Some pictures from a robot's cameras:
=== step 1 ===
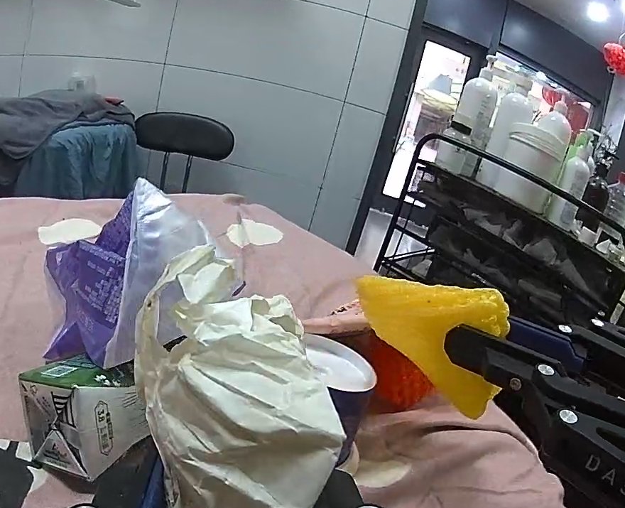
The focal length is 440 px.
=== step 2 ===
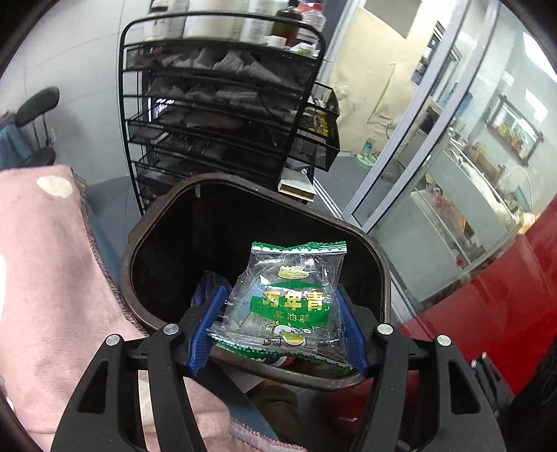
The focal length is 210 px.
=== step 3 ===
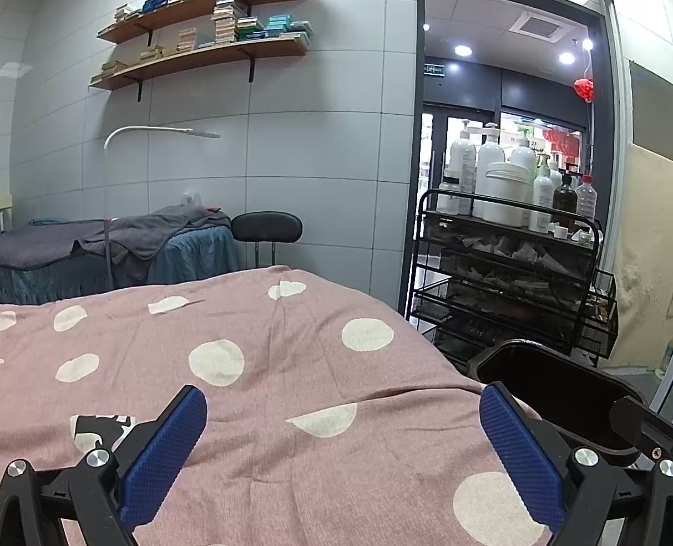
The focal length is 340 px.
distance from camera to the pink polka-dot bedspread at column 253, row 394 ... 13.9 inches.
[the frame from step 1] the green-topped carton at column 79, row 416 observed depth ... 6.0 inches.
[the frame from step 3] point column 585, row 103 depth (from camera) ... 134.0 inches.
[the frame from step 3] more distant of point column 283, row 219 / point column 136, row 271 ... Point column 283, row 219.
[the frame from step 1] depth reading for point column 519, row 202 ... 30.5 inches.
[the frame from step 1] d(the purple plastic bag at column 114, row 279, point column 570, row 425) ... 7.5 inches.
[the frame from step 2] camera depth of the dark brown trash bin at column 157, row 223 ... 8.4 inches.
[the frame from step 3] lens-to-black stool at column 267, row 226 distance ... 56.0 inches.
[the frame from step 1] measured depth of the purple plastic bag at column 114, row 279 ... 7.3 inches.
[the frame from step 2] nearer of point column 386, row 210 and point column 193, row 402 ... Point column 193, row 402.
